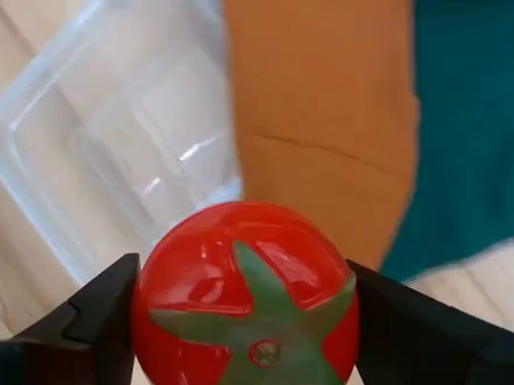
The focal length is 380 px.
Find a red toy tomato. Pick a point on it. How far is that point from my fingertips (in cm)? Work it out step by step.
Where the fingertips would meet: pixel (239, 275), depth ~ 10.9 cm
Red toy tomato: pixel (243, 312), depth ~ 7.5 cm
Forward = object depth - fingertip depth = 7.5 - 10.9 = -3.4 cm
Right of the fingertips ~ -0.3 cm
Down from the fingertips ~ 0.2 cm
Distance = sqrt(forward**2 + right**2 + down**2) = sqrt((-3.4)**2 + (-0.3)**2 + 0.2**2) = 3.4 cm
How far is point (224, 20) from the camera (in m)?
0.181
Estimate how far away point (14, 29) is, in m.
0.293
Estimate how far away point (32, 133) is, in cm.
30.6
